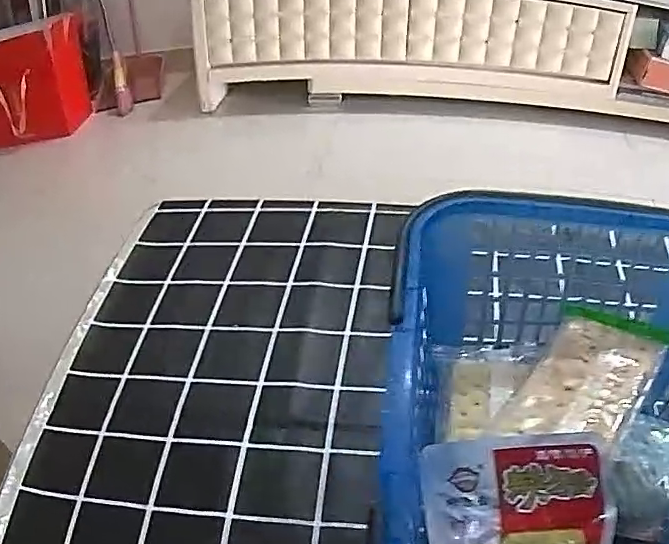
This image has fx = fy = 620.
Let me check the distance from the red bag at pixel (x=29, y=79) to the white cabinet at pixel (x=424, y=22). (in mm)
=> About 1162 millimeters.
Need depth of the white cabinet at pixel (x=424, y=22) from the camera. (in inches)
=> About 59.0 inches.
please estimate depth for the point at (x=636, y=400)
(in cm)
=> About 27.1 centimeters.
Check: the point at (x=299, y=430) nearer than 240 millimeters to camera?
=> No.
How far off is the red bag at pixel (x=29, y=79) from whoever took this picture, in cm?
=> About 164.5 centimeters.
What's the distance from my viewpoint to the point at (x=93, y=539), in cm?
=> About 31.8 centimeters.
